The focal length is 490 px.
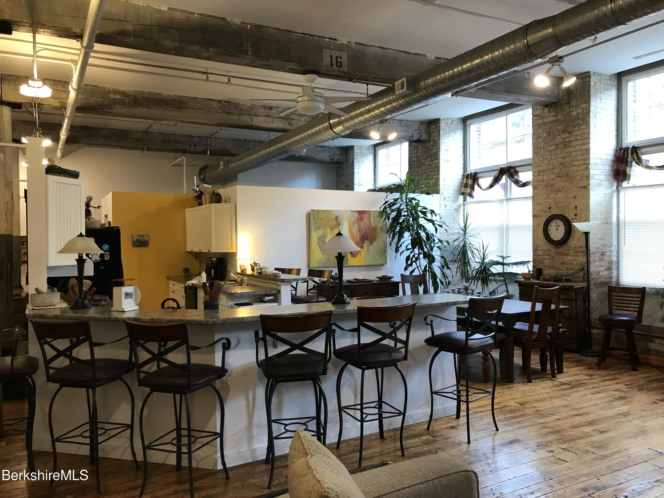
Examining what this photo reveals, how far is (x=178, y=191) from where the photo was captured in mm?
11922

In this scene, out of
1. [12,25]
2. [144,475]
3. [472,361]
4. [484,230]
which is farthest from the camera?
[484,230]

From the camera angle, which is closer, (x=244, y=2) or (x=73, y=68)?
(x=244, y=2)

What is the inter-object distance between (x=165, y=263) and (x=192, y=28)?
6.21 metres

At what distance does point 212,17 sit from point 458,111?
5.73 metres

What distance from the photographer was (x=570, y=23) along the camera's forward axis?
3.68 metres

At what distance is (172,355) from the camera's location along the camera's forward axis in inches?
145

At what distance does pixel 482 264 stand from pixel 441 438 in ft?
16.7

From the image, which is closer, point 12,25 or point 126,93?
point 12,25

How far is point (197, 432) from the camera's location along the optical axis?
11.6 ft

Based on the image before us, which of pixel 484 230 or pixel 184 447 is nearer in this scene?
pixel 184 447

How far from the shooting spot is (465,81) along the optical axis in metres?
4.67

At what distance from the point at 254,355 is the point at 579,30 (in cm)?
345

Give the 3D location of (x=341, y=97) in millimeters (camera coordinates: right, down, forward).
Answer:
(95, -1494, 4809)

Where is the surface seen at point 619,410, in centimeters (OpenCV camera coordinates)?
(273, 153, 462)

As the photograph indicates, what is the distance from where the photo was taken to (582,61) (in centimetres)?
646

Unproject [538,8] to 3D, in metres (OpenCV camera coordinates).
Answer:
(2.06, -2.40, 4.87)

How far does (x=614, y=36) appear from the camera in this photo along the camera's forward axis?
5.55 meters

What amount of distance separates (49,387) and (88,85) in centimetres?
484

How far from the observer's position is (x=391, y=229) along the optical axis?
8.92 metres

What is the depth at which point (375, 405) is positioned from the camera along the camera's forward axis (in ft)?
13.7

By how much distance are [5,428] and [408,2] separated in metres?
5.34

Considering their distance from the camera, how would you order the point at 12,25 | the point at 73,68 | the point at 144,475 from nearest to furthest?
the point at 144,475
the point at 12,25
the point at 73,68
